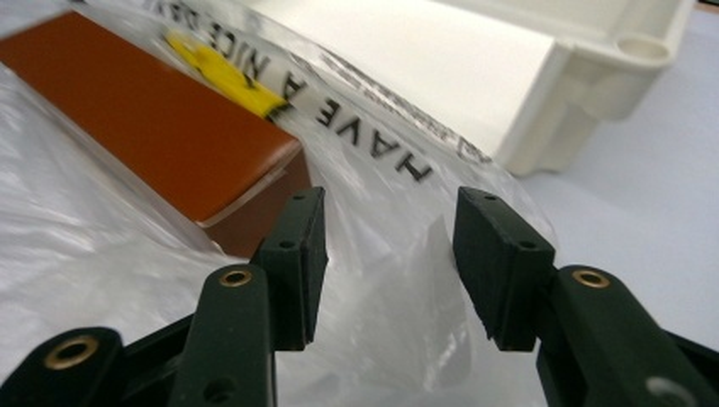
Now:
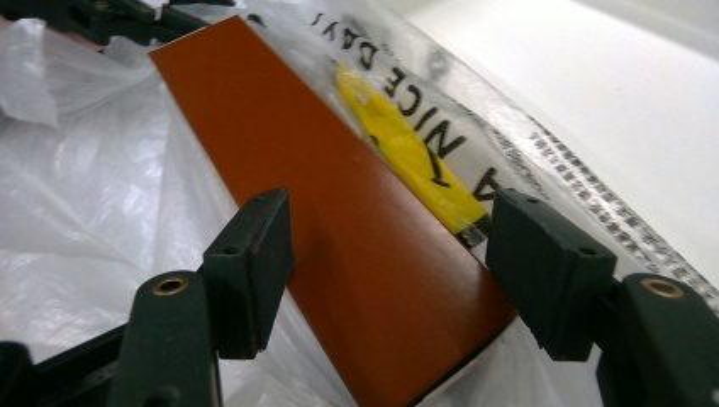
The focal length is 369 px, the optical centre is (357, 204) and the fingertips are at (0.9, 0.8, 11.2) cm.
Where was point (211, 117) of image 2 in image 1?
[57, 90]
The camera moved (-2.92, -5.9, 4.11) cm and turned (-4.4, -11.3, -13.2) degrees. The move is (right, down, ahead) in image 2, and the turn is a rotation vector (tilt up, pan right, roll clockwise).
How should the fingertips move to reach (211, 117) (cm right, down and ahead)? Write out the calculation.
Match in image 1: (57, 90)
Lens distortion: small
With the camera's turn undone = (57, 90) rotated by (4.4, 11.3, 13.2) degrees = (187, 21)
Shift in y = 21 − 117 = -96 px
Pixels from centre = 21 − 204 = -183 px
Depth = (focal length × move down − pixels from centre × move ahead) ÷ shift = (369 × (-5.9) − (-183) × 4.11) ÷ (-96) = (-2177.1 − (-752.13)) ÷ (-96) = -1424.97 ÷ (-96) = 14.8 cm
Right of the camera = (x − centre x) × depth ÷ focal length = (211 − 357) × 14.8 ÷ 369 = -5.9 cm
Down from the camera = (y − centre y) × depth ÷ focal length = (117 − 204) × 14.8 ÷ 369 = -3.5 cm
From the fingertips = (right, down, depth) − fingertips = (-5.9, -3.5, 14.8) − (0.9, 0.8, 11.2) = (-6.8, -4.3, 3.6) cm
Would closing now pinch that exact spot? no
